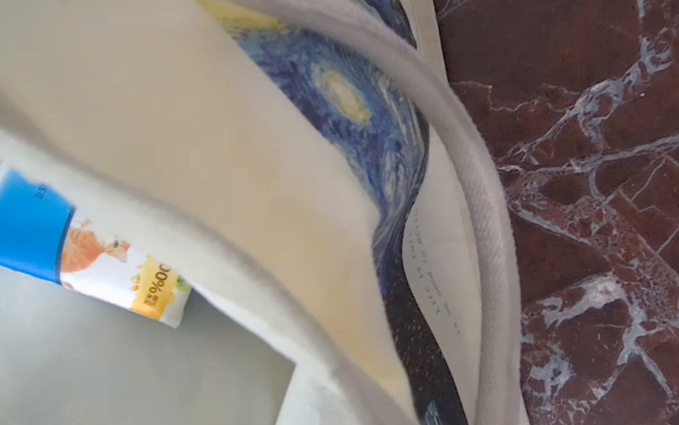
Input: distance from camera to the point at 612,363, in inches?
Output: 11 inches
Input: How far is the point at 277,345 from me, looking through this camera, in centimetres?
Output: 8 centimetres
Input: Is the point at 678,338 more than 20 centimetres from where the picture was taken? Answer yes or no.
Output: yes
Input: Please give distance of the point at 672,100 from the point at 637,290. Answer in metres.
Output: 0.11 metres
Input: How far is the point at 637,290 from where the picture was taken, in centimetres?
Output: 28 centimetres
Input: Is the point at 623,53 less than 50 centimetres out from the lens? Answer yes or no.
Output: yes
